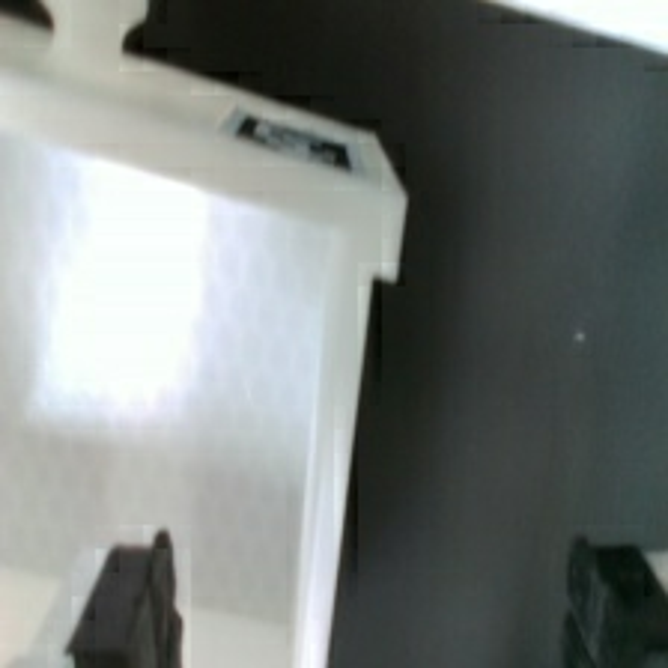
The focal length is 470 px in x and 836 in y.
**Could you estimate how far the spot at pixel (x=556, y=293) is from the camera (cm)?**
It's about 12.3 cm away.

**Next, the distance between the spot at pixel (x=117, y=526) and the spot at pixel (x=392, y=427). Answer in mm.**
They're about 76 mm apart.

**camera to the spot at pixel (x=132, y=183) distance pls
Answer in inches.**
Roughly 4.4 in from the viewpoint.

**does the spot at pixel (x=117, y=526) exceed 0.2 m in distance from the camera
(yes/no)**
no

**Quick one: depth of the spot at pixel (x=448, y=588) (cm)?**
That's 13.9 cm.

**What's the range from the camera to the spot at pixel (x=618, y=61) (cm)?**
About 11.2 cm from the camera.

